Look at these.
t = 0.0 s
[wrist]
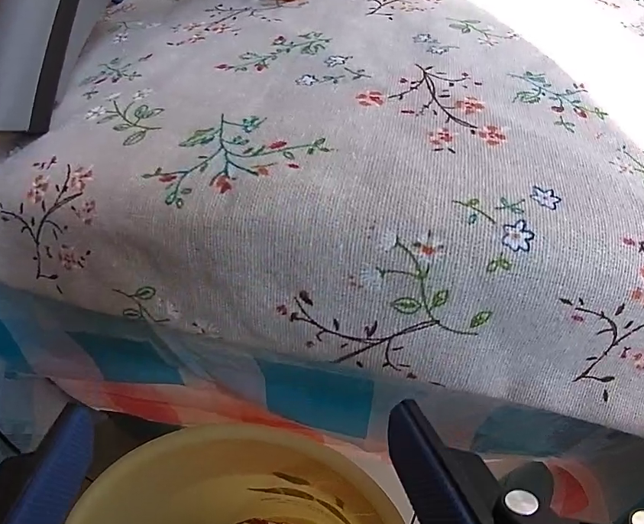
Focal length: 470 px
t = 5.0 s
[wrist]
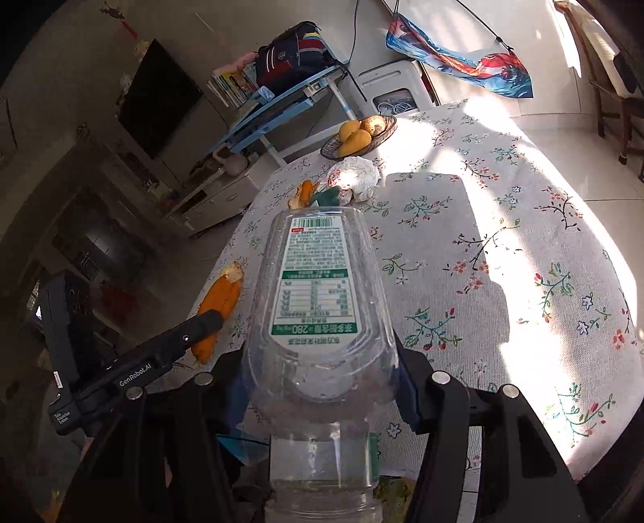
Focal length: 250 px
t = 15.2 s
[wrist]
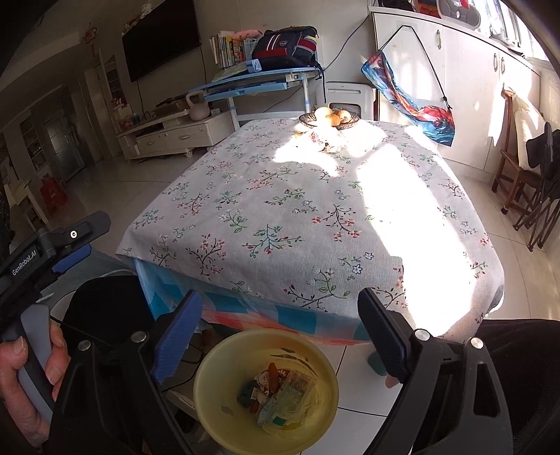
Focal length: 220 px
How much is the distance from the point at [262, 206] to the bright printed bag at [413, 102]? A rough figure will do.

120 cm

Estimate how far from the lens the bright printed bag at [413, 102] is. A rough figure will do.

86 cm

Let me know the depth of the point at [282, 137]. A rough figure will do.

45 cm

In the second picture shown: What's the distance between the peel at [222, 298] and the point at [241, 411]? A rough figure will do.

14 cm

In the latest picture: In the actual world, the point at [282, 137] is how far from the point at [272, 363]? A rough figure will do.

51 cm

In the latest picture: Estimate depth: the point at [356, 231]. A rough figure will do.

21 cm

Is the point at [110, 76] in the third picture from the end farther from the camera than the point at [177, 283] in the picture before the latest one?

Nope

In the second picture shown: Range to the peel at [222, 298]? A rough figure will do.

20 cm

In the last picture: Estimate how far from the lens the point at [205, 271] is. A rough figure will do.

23 cm

